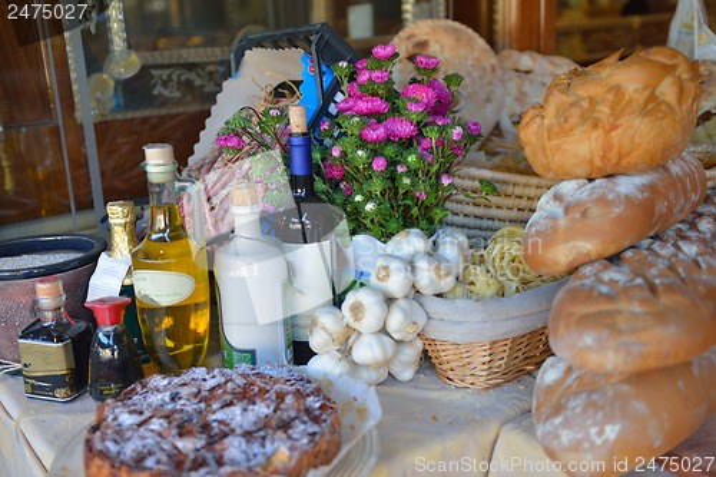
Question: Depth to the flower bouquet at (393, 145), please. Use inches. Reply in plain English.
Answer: The distance from the camera to the flower bouquet at (393, 145) is 57 inches.

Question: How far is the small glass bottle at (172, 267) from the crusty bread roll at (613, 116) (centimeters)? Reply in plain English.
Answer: Taking depth into account, the small glass bottle at (172, 267) and the crusty bread roll at (613, 116) are 56 centimeters apart.

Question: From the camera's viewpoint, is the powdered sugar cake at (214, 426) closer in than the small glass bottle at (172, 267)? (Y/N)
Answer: Y

